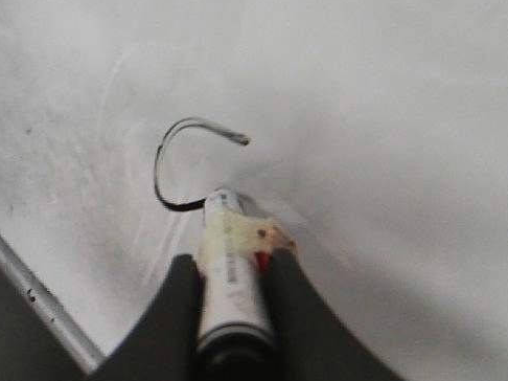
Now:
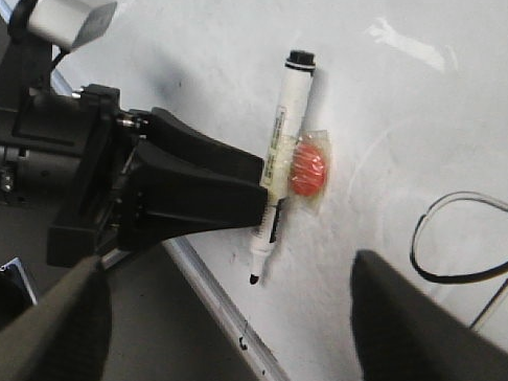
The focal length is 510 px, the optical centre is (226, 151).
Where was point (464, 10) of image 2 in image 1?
out of view
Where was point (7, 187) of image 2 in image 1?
moved
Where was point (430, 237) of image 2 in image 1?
[168, 166]
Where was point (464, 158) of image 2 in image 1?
[184, 84]
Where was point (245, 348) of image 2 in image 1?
[33, 299]
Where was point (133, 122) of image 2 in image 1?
moved
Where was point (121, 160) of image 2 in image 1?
moved
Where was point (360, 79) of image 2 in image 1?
[90, 4]
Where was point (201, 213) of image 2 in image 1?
moved
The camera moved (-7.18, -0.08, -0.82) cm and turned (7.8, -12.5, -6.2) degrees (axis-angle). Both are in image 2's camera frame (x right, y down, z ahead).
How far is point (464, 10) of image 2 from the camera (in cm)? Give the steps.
Same point in image 1: out of view, so can't triangulate
Estimated depth: about 22.1 cm
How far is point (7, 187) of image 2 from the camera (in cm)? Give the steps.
Same point in image 1: it moved, so can't triangulate
Estimated depth: about 25.1 cm
